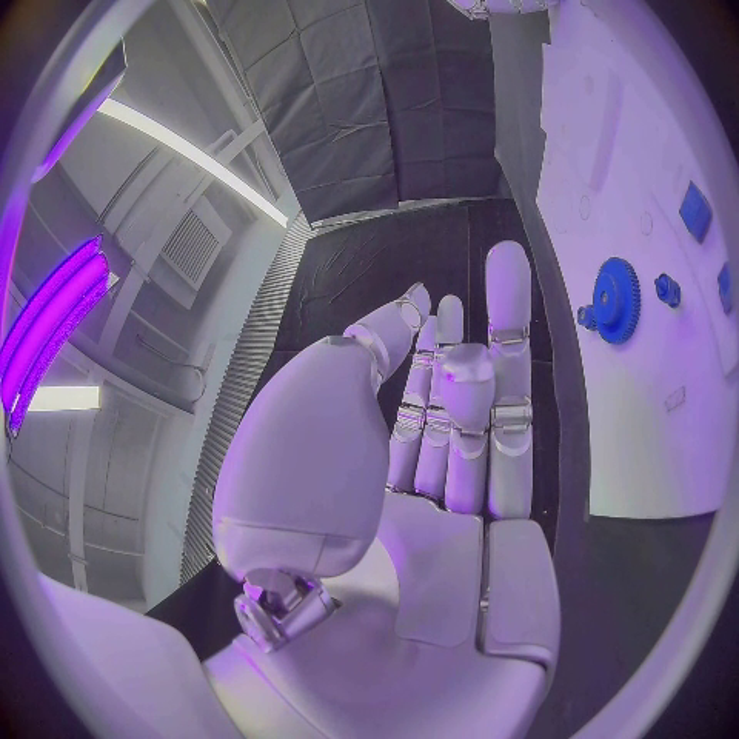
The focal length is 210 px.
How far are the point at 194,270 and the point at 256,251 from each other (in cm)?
55.4

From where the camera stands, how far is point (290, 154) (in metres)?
0.844

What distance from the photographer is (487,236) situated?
31.94 inches

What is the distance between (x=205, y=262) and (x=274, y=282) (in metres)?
0.698

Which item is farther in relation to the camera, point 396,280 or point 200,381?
point 200,381

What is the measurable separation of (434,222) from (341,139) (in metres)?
0.584

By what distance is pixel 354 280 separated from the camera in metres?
1.026

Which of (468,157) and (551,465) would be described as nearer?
(551,465)

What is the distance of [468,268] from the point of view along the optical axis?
0.793m

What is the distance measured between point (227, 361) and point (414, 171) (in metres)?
1.554

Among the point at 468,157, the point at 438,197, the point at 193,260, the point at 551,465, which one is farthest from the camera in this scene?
the point at 193,260

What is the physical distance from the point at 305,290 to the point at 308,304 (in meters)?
0.109

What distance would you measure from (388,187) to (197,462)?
6.205 feet

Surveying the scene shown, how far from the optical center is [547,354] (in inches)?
24.49

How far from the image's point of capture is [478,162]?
2.414 feet

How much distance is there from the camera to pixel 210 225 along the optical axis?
127.0cm

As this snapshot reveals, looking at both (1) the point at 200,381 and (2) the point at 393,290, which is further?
(1) the point at 200,381

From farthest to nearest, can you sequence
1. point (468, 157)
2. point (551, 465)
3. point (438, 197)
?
point (438, 197) > point (468, 157) > point (551, 465)

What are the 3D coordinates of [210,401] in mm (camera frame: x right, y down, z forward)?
(-1194, 170, 1255)

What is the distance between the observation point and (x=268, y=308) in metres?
1.286

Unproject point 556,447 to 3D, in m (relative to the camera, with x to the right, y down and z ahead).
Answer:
(0.627, 0.205, 0.531)

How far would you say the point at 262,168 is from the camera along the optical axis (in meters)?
1.816

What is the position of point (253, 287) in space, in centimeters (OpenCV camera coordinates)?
(-95.6, -54.5, 146.0)
